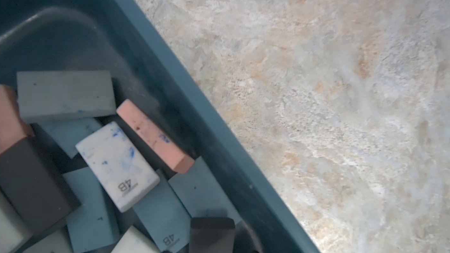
Question: Which way, left or right, should the dark eraser near <29, 178> be dragged across the image to reach the pale blue eraser near <199, 192>?
Answer: right

Question: The dark teal plastic storage box near <12, 8> is the goal: which vertical direction on screen gets the pale blue eraser near <199, 192> there?
Answer: up

Question: In the wrist camera image, does the light blue eraser near <161, 212> need to be moved right or left to be at the dark eraser near <29, 178>?
Answer: left

Question: In the wrist camera image, does the pale blue eraser near <199, 192> need to be moved right or left to be at the dark teal plastic storage box near <12, 8>?
Answer: left

